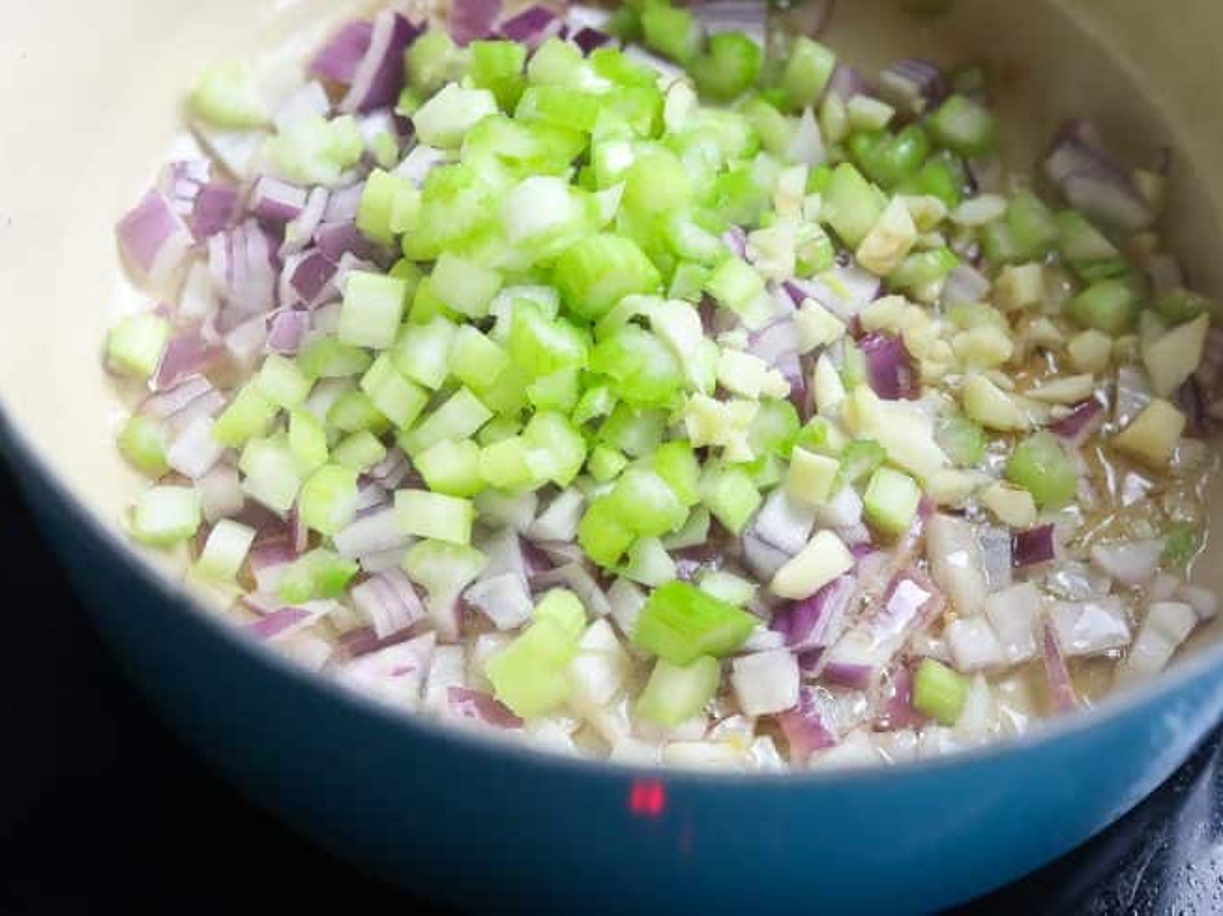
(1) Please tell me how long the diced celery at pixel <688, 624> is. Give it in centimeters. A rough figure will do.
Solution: 2 cm
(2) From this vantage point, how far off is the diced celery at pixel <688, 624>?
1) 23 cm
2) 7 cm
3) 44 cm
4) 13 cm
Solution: 3
